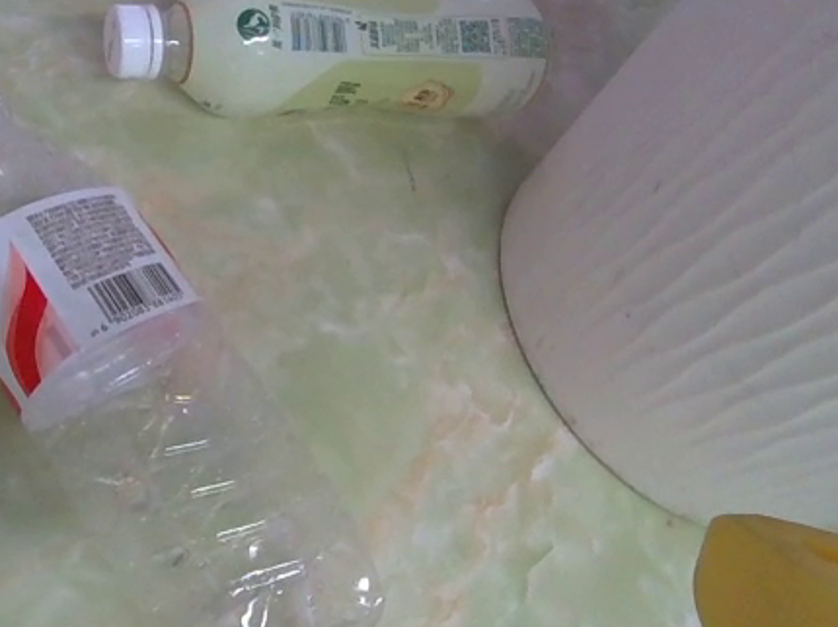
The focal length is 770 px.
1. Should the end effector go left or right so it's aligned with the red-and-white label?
left
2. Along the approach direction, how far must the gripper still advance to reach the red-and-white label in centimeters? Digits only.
12.1
